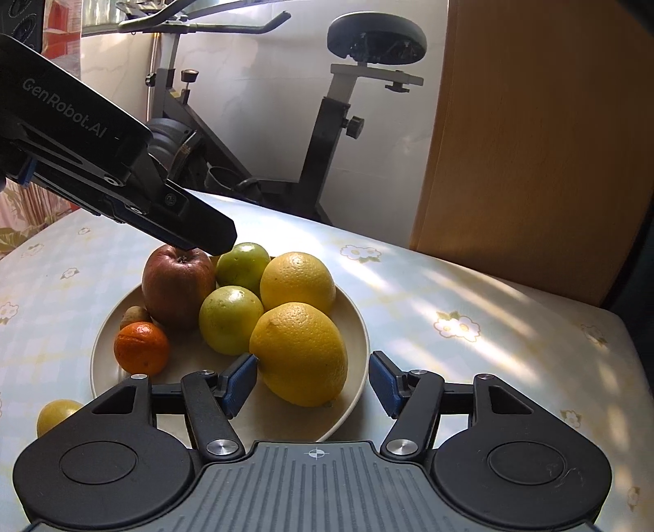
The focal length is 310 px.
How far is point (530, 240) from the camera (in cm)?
30.5
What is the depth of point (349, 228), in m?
1.07
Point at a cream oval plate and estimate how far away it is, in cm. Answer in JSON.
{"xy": [266, 416], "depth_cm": 17.3}
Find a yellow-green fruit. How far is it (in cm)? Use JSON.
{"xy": [230, 311], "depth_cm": 18.9}
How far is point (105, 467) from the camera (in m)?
0.04
